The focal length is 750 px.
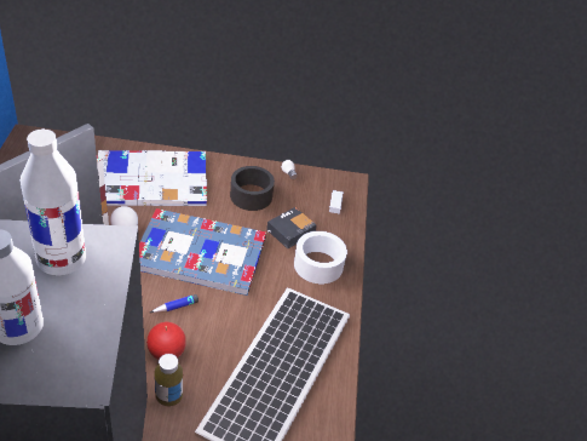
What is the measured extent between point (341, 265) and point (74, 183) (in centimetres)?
74.4

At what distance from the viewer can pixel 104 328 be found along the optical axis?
84.6 centimetres

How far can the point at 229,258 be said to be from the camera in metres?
1.476

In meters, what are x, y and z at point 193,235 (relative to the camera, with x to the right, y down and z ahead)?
(-0.205, 0.031, 1.510)

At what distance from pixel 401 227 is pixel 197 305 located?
1.621m

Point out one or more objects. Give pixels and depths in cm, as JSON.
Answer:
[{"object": "book", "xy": [201, 251], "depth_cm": 148.2}]

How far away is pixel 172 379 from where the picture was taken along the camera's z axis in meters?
1.197

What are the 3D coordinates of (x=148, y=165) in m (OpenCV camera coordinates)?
(-0.326, -0.124, 1.657)

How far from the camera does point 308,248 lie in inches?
60.06

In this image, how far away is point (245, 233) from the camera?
1.532 meters

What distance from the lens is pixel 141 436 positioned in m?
1.166

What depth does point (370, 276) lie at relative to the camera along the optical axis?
2.704 meters

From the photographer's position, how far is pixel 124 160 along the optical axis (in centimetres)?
166.1

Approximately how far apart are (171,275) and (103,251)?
1.692ft
